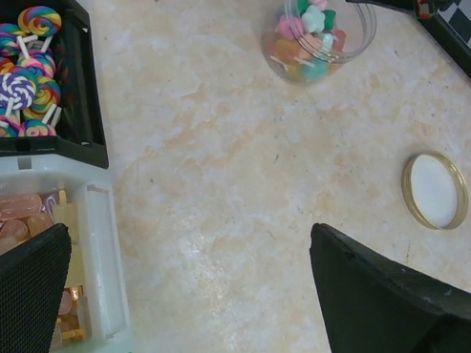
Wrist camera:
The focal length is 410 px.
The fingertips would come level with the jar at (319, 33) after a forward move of 0.258 m.
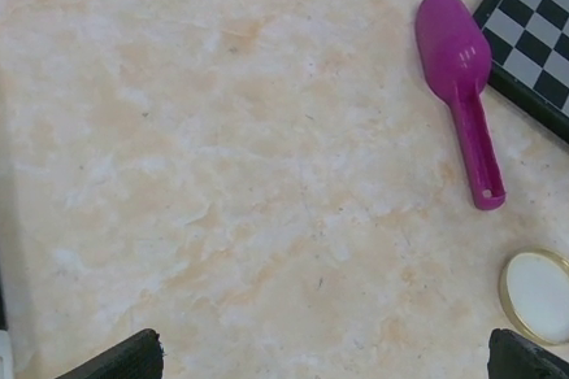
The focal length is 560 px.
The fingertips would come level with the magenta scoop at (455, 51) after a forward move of 0.384 m.
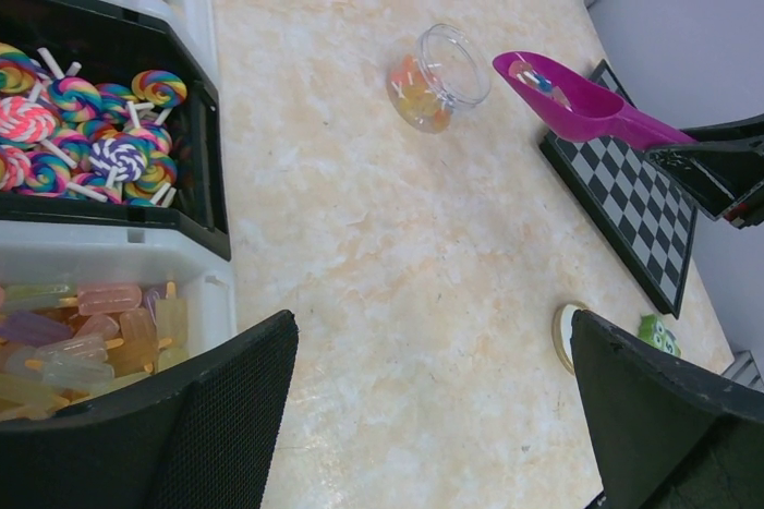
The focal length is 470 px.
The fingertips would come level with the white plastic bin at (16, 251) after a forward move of 0.043 m.
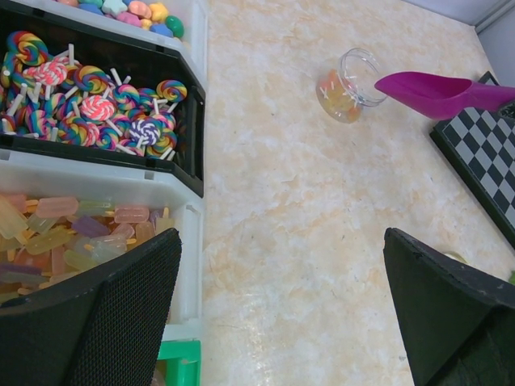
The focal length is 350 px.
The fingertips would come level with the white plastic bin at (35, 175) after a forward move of 0.078 m.
